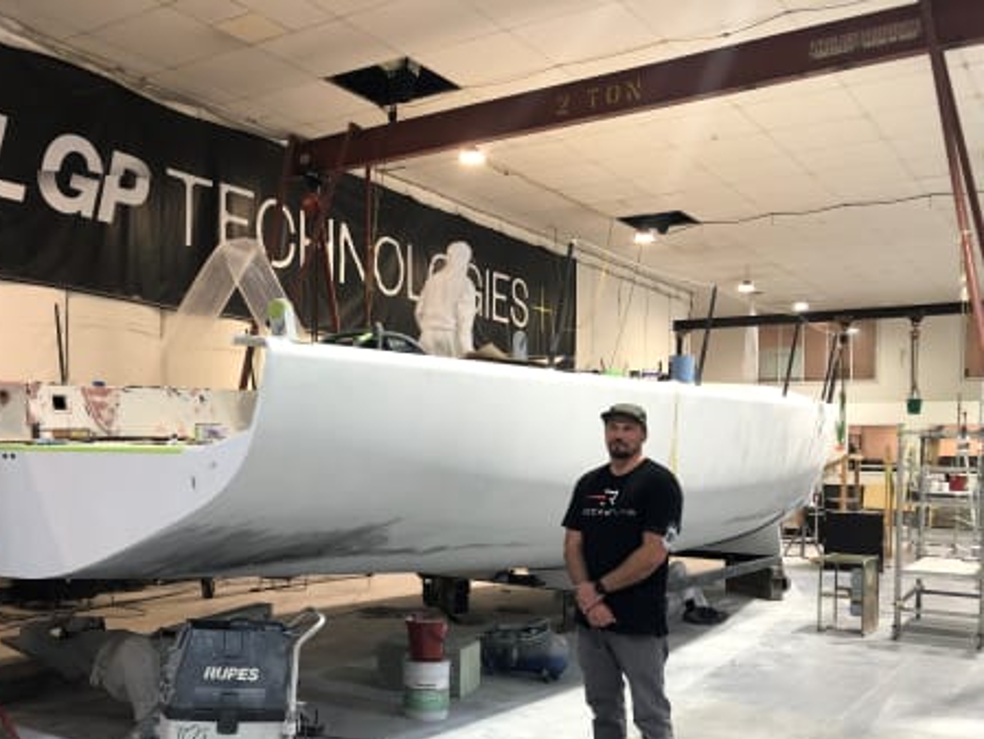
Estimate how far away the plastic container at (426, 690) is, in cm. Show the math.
Edges: (427, 660), (427, 721)
True size ≈ 19.9 cm
Apparent size = 721 − 660 = 61 px
Focal length ≈ 1000 px
Depth = focal length × true size ÷ apparent size = 1000 × 19.9 ÷ 61 = 326.2 cm
